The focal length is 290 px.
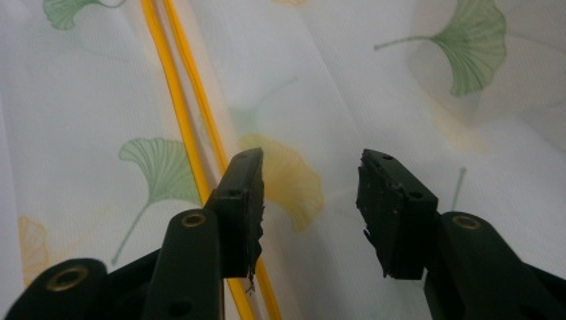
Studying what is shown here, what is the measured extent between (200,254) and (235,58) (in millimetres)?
136

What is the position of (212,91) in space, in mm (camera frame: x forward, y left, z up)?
(163, 39, 38)

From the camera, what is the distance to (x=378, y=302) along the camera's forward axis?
132mm

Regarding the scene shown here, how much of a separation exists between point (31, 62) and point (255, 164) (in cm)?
16.3

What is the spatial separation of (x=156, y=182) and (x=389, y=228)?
0.114 metres

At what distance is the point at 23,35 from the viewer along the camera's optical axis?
169 millimetres

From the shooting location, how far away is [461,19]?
0.159 m

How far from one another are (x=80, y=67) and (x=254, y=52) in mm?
99

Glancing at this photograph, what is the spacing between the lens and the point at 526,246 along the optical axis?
143mm

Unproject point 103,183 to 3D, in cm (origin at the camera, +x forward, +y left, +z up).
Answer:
(14.4, 8.9, -1.2)

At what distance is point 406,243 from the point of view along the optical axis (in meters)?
0.074

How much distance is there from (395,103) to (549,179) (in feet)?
0.296

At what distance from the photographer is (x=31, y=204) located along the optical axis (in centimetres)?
14.1

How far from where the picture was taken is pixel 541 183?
153 mm

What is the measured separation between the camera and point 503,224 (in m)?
0.145

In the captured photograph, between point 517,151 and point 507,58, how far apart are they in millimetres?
51

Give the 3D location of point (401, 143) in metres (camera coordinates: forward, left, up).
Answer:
(0.156, -0.064, 0.009)

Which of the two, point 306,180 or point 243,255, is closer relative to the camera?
point 243,255

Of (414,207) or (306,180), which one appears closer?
(414,207)

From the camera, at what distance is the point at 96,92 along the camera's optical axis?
6.30 inches

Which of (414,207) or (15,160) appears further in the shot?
(15,160)
